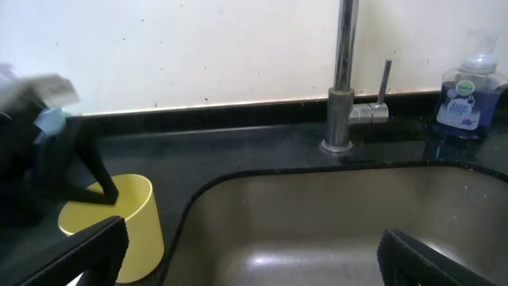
If the image were rotated 180 degrees in its own plane, which side of the faucet would the yellow cup be on, left or right? -> right
If the yellow cup tows the faucet behind it, which way is the pair heading in the image, left or right? -> left
If a printer prints this photo starting from its top edge, which of the yellow cup or the faucet gets printed first? -> the faucet
Which direction should the yellow cup be pushed, away from the camera or toward the camera, so it ends up the same distance from the lens as the faucet? -> away from the camera
